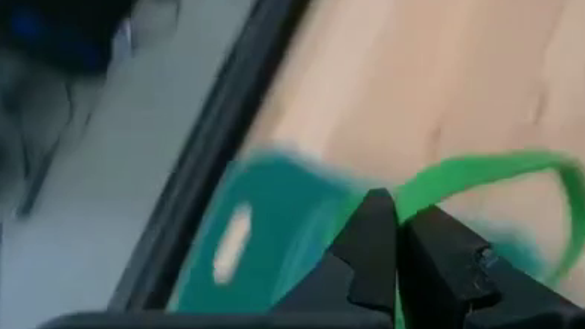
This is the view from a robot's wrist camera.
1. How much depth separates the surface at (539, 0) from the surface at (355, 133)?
47 mm more distance.
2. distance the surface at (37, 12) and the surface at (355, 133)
They're about 2144 mm apart.
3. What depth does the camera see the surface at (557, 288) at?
The depth is 186 mm.
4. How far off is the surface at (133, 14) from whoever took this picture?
The surface at (133, 14) sits about 2300 mm away.
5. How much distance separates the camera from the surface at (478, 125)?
About 224 mm.
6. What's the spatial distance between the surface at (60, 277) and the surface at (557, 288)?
2142 mm
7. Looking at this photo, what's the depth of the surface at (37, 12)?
About 2035 mm.
